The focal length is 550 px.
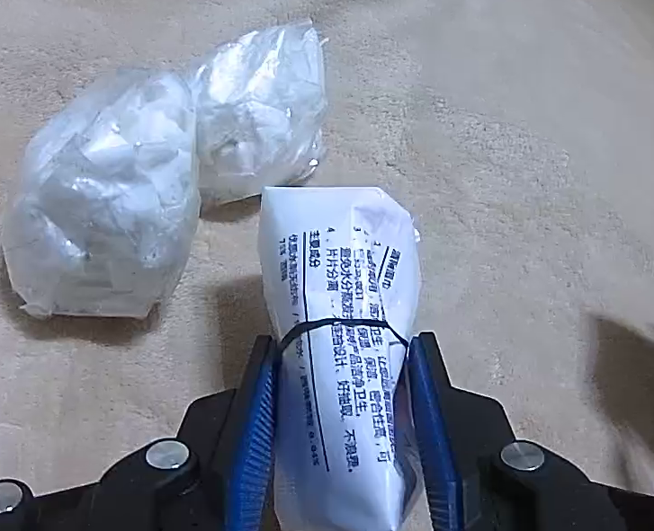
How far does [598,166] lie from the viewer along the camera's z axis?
282 mm

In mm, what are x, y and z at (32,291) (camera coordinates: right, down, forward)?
(-68, 7, 116)

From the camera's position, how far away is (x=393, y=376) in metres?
0.106

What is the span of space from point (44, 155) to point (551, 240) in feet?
0.655

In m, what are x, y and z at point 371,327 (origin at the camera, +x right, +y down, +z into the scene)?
(0.008, 0.012, 0.106)

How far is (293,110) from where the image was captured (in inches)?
6.31

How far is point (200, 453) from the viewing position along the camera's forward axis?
0.085m

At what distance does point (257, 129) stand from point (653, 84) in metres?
0.454

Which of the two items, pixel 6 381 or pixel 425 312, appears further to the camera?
pixel 425 312

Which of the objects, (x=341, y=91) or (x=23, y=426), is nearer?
(x=23, y=426)

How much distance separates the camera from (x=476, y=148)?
23.8cm

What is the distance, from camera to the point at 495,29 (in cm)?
32.5

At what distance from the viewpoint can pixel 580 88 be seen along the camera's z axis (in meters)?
0.336

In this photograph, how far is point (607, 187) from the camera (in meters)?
0.274

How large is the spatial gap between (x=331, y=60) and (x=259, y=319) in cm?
12.6

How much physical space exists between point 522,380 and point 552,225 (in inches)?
3.41

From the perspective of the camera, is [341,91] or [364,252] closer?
[364,252]
